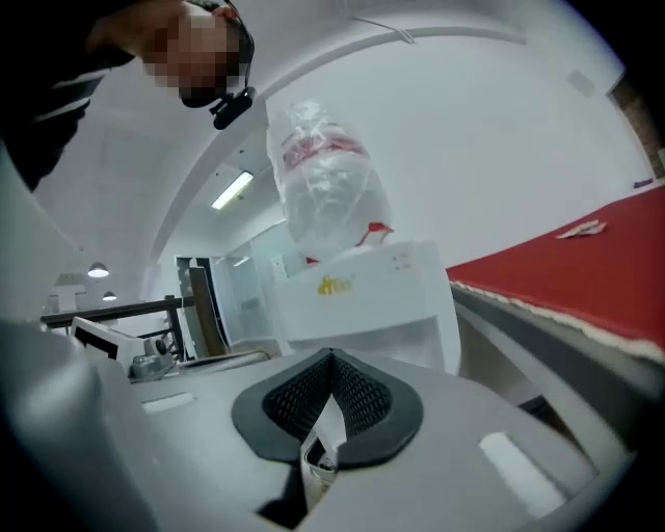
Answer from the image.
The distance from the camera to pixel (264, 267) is 3.12 m.
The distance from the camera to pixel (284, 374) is 0.07 m.
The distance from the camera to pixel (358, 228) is 0.28 m.
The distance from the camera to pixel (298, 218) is 0.30 m.
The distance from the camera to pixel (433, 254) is 0.18 m.
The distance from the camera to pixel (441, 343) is 0.18 m.
